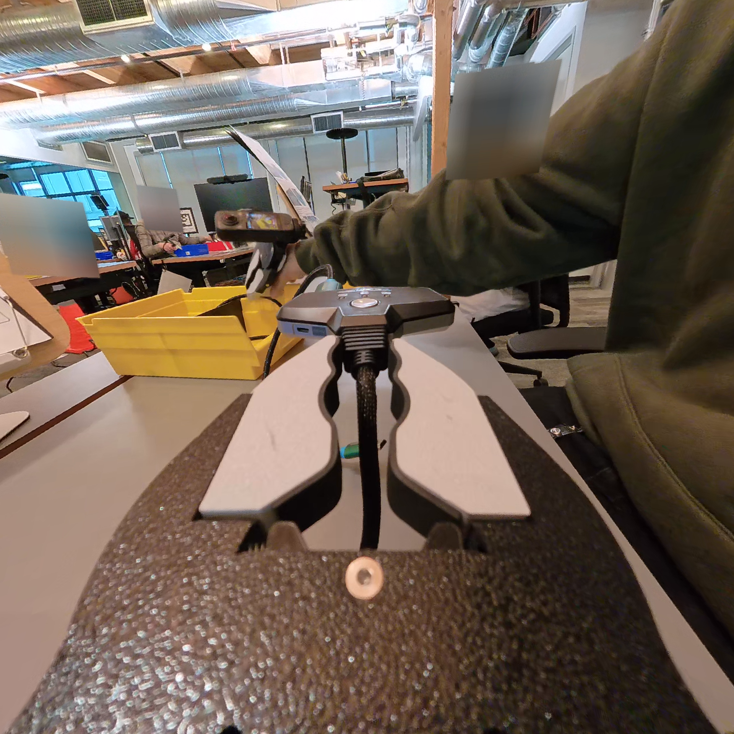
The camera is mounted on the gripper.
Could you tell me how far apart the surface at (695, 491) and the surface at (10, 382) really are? 3.605 m
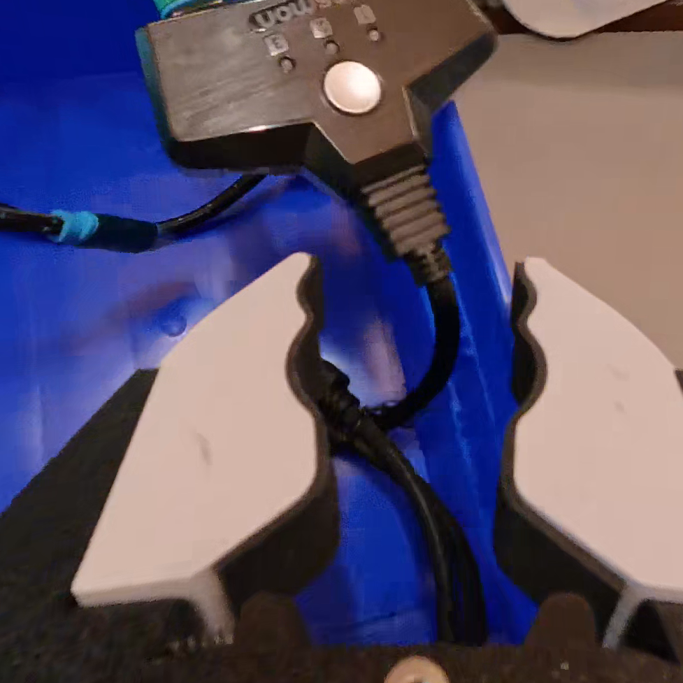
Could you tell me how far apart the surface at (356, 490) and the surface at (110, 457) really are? 0.162 m
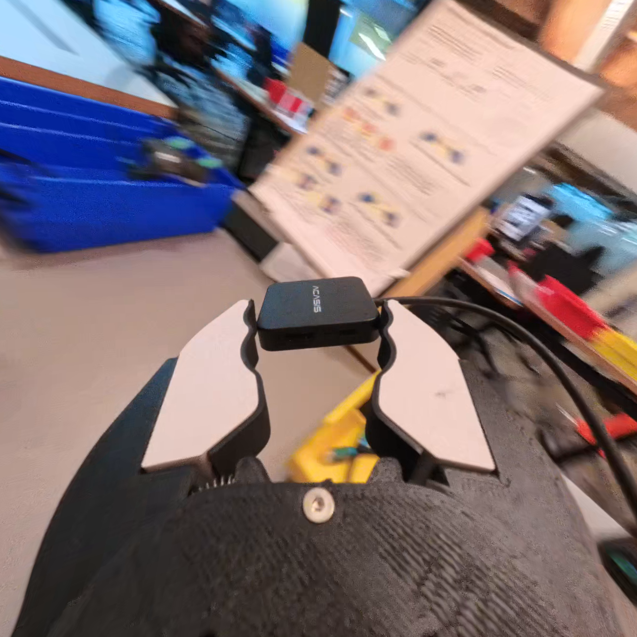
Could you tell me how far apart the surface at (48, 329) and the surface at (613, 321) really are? 3.883 m
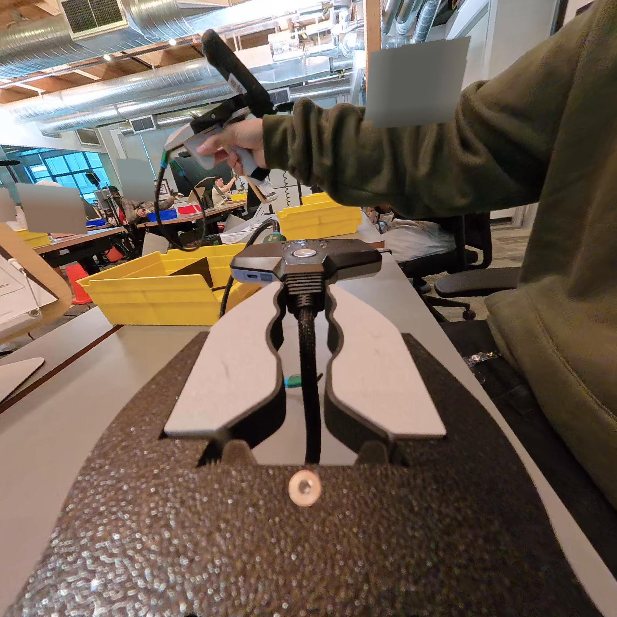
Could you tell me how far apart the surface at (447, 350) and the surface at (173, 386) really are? 0.329 m
